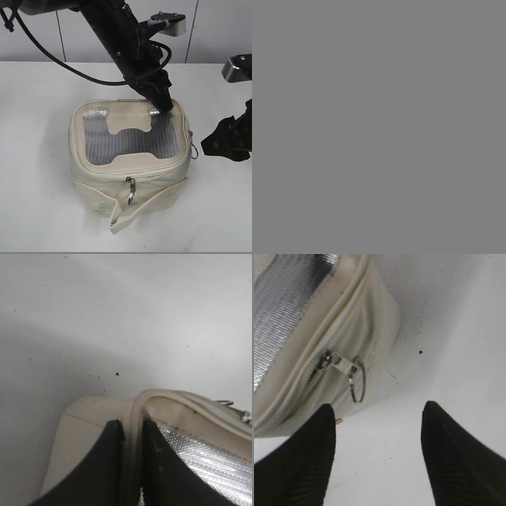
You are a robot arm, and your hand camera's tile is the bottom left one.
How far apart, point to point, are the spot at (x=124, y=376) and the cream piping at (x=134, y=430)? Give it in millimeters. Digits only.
157
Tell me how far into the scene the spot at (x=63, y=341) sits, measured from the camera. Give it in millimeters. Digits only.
247
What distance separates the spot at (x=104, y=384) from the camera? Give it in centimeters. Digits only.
25.7
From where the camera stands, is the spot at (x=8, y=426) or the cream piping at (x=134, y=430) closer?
cream piping at (x=134, y=430)
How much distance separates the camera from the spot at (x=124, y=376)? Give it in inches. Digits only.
10.4
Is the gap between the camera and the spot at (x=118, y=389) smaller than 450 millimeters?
yes
